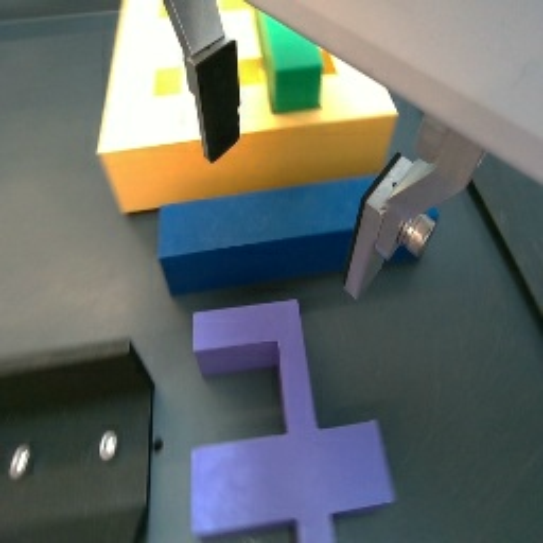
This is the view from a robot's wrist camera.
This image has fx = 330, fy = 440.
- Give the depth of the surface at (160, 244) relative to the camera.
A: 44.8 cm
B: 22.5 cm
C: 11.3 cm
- B
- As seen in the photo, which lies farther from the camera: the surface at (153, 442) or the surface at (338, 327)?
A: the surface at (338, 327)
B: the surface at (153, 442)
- A
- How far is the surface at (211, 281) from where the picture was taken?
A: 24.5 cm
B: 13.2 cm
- A
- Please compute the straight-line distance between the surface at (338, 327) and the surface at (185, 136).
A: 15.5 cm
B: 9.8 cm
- A
